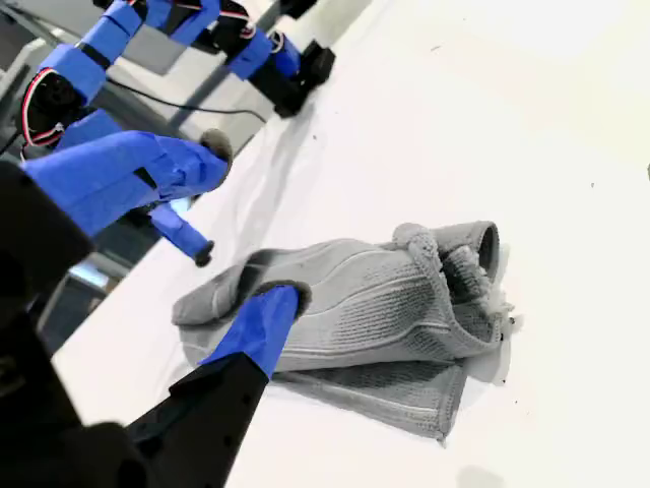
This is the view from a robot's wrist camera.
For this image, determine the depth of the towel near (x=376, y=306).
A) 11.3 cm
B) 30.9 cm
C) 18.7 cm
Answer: C)
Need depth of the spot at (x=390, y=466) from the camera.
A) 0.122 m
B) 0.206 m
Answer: B)
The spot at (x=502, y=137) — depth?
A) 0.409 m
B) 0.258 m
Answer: B)
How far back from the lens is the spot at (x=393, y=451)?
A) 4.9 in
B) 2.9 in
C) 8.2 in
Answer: C)
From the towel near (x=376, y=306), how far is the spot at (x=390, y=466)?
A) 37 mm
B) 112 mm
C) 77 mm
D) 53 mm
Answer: C)
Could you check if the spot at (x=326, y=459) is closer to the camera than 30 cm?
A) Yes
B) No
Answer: A)
